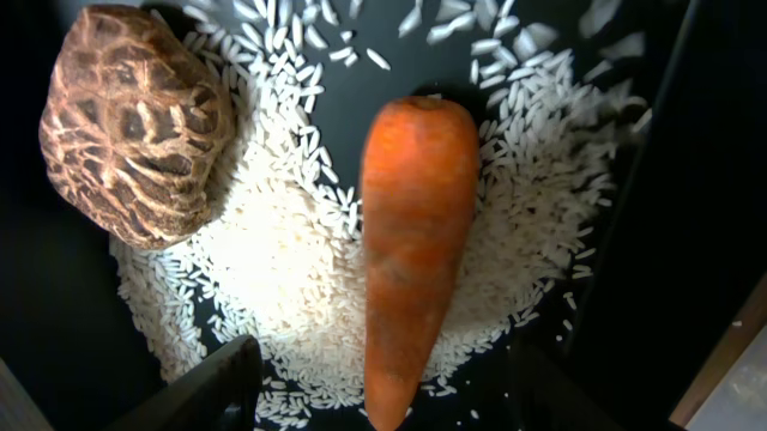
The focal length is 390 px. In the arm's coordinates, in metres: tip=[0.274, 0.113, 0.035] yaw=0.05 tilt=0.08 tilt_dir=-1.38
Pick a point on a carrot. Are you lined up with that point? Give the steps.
Carrot: pixel (412, 240)
Spot straight below the gripper: (382, 301)
Offset right in the picture ≈ 0.007 m
Offset up in the picture ≈ 0.023 m
Picture right, in the arm's axes = (cos(yaw), sin(yaw)) = (cos(0.05), sin(0.05)) = (0.999, 0.050)
Picture up, in the arm's axes = (-sin(yaw), cos(yaw)) = (-0.050, 0.999)
Move = offset right * picture right + offset up * picture up = 0.007 * (0.999, 0.050) + 0.023 * (-0.050, 0.999) = (0.006, 0.023) m
Target = tip + move = (0.274, 0.113) + (0.006, 0.023) = (0.280, 0.136) m
Distance to move = sqrt(0.006^2 + 0.023^2) = 0.024 m
Lined up (within 0.02 m)? 0.024 >= 0.02, so no
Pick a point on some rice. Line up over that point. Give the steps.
Rice: pixel (288, 263)
Spot straight below the gripper: (382, 301)
Offset right in the picture ≈ -0.033 m
Offset up in the picture ≈ -0.006 m (as if seen from straight overhead; perspective puts the point's pixel above the landing spot)
Picture right, in the arm's axes = (cos(yaw), sin(yaw)) = (cos(0.05), sin(0.05)) = (0.999, 0.050)
Picture up, in the arm's axes = (-sin(yaw), cos(yaw)) = (-0.050, 0.999)
Move = offset right * picture right + offset up * picture up = -0.033 * (0.999, 0.050) + (-0.006) * (-0.050, 0.999) = (-0.033, -0.008) m
Target = tip + move = (0.274, 0.113) + (-0.033, -0.008) = (0.241, 0.105) m
Distance to move = sqrt((-0.033)^2 + (-0.008)^2) = 0.034 m
Lined up already (within 0.02 m)? 0.034 >= 0.02, so no
